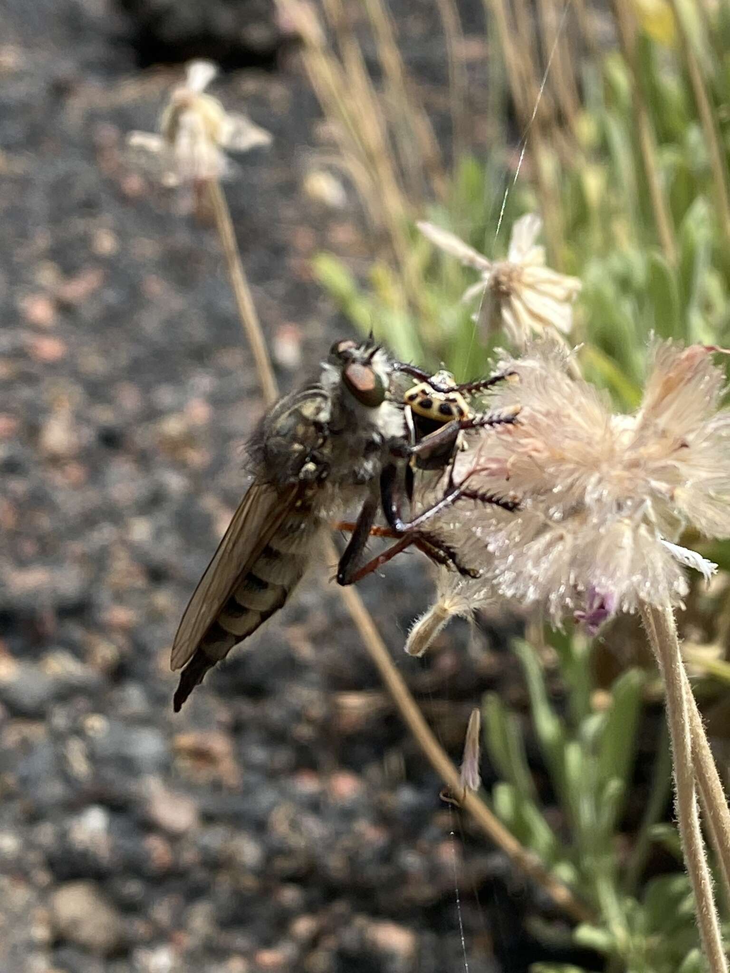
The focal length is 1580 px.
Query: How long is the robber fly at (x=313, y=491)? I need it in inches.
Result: Roughly 1.1 inches at its longest.
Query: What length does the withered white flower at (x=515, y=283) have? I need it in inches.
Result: Roughly 0.5 inches at its longest.
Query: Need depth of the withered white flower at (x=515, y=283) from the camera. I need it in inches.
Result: The depth is 4.2 inches.
